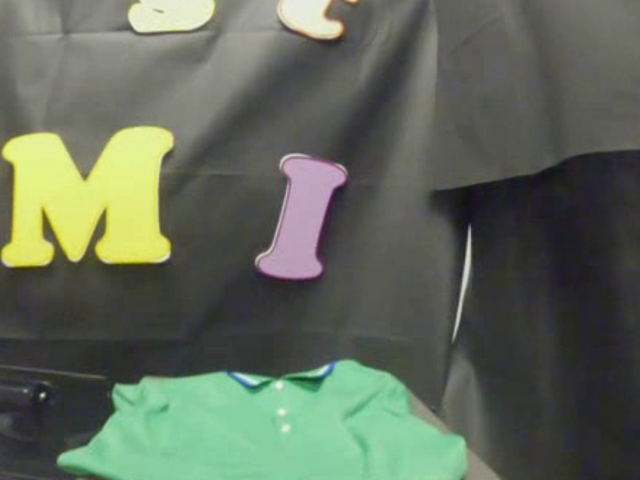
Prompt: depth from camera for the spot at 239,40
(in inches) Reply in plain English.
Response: From the viewpoint of this photo, the spot at 239,40 is 38.9 in away.

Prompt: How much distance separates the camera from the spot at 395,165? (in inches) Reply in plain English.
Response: Relative to the camera, the spot at 395,165 sits at a depth of 40.4 in.

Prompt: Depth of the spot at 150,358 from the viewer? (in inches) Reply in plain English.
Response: The depth of the spot at 150,358 is 36.9 in.

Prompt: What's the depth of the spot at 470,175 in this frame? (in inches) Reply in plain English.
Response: By my estimate, the spot at 470,175 is 33.7 in from the camera.

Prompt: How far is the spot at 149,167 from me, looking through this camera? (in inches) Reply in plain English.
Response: From the lens, the spot at 149,167 is about 37.0 in away.

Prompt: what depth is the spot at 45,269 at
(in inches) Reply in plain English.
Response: In camera coordinates, the spot at 45,269 has a depth of 34.9 in.

